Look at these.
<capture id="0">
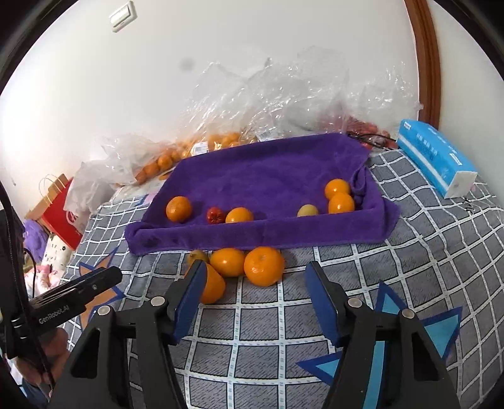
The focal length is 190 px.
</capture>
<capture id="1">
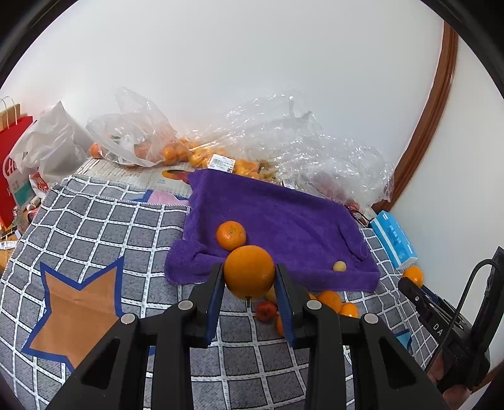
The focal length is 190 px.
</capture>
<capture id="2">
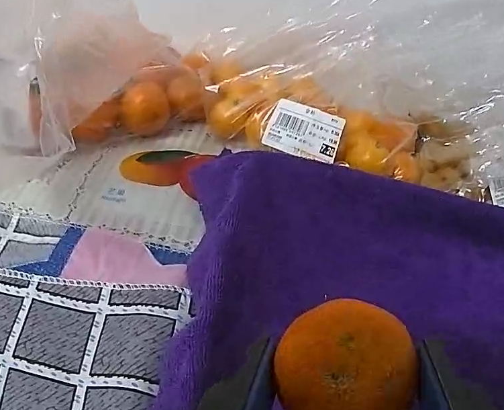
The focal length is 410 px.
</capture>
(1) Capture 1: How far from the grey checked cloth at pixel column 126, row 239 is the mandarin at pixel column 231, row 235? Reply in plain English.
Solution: I'd say 5.7 inches.
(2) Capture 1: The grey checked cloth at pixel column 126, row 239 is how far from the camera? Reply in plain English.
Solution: That's 8.8 inches.
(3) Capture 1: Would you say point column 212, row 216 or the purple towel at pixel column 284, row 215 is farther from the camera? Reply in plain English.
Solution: The farther one is the purple towel at pixel column 284, row 215.
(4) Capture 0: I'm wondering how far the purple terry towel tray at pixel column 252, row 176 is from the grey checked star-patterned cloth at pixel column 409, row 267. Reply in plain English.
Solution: Straight line: 10.7 inches.
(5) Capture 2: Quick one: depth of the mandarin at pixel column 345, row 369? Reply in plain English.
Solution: It's about 3.8 inches away.
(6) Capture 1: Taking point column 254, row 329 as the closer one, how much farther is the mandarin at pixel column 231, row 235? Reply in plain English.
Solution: The mandarin at pixel column 231, row 235 is 2.3 inches farther back.
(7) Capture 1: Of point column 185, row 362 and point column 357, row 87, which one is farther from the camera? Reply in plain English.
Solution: Point column 357, row 87 is farther.
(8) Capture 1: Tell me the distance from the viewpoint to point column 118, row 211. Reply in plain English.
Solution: It's 9.9 inches away.
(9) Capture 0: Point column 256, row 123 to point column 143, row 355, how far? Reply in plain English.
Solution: I'd say 15.7 inches.
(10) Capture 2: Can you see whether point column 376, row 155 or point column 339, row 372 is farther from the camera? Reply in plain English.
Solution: The more distant is point column 376, row 155.
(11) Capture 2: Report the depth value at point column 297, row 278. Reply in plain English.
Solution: Roughly 8.2 inches from the viewpoint.
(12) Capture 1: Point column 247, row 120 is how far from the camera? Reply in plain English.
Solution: It's 15.0 inches away.
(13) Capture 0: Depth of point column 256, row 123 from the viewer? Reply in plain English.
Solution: 14.4 inches from the camera.
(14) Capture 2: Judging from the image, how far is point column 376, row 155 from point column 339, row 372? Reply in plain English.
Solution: They're about 7.9 inches apart.
